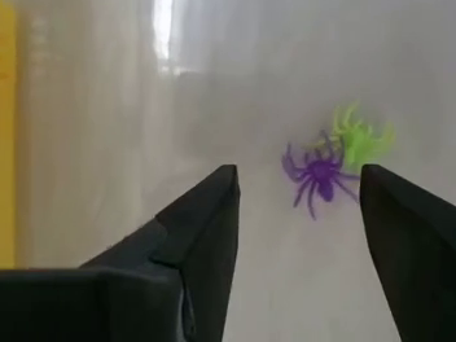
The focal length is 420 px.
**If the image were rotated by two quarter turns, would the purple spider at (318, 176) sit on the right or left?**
left

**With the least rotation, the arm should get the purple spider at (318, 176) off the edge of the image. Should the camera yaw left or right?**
left

